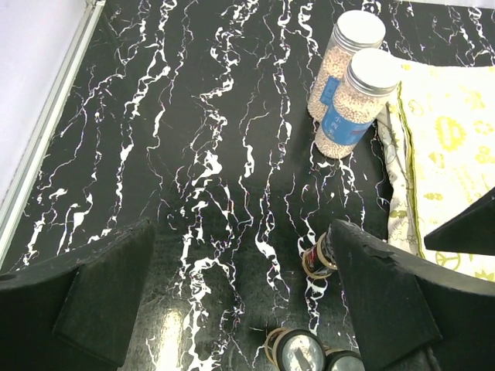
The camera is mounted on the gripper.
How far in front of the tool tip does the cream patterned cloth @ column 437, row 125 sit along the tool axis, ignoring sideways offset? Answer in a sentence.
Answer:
Ignoring sideways offset, the cream patterned cloth @ column 437, row 125 is ahead of the fingertips along the approach axis by 27.9 cm.
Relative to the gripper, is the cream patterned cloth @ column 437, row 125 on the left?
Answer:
No.
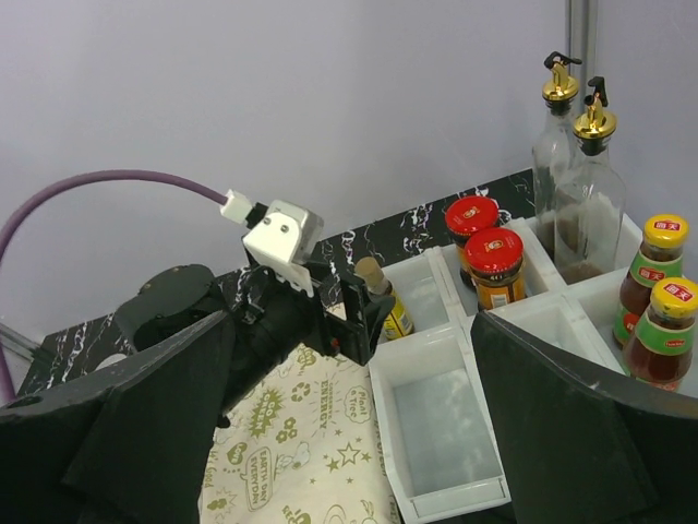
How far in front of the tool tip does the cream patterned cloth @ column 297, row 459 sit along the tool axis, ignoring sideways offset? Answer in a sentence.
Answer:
Ignoring sideways offset, the cream patterned cloth @ column 297, row 459 is ahead of the fingertips along the approach axis by 7.1 cm.
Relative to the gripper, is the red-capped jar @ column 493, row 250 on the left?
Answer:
No.
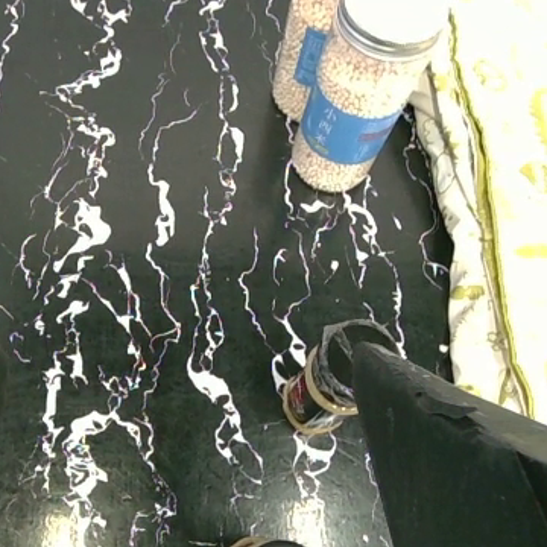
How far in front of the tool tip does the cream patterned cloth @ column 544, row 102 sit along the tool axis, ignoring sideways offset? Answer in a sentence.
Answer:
Ignoring sideways offset, the cream patterned cloth @ column 544, row 102 is ahead of the fingertips along the approach axis by 30.4 cm.
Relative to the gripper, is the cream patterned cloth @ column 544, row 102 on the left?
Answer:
No.
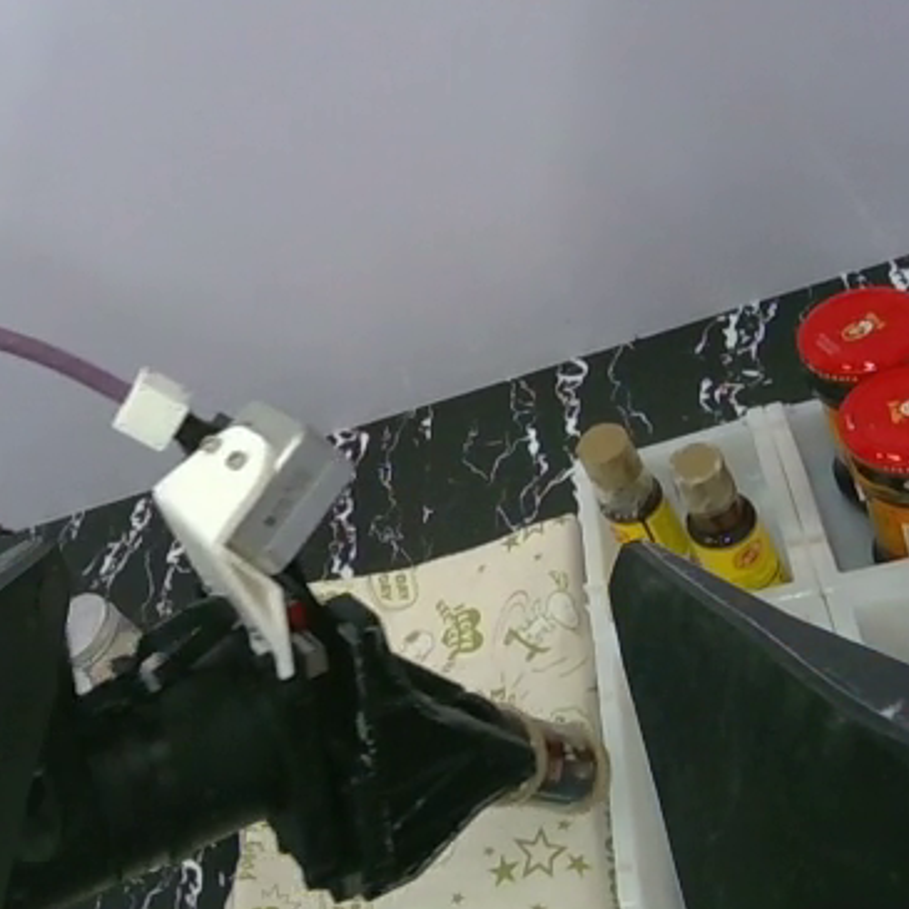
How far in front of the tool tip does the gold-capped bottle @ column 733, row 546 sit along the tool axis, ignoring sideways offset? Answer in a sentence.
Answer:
Ignoring sideways offset, the gold-capped bottle @ column 733, row 546 is ahead of the fingertips along the approach axis by 20.2 cm.
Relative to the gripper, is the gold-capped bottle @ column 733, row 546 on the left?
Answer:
No.
